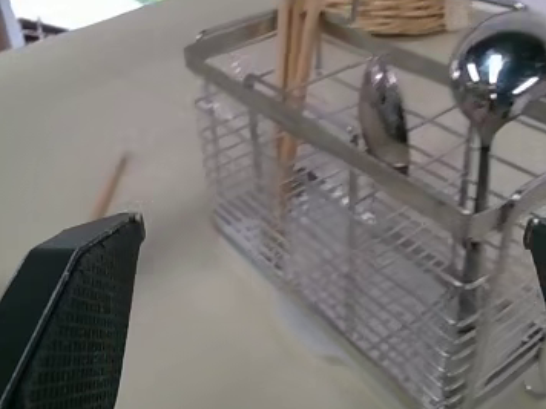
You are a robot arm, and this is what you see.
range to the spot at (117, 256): 8.7 centimeters
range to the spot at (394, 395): 30.4 centimeters
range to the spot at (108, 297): 8.3 centimeters
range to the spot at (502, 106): 22.3 centimeters
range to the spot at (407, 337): 31.8 centimeters
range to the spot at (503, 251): 23.2 centimeters
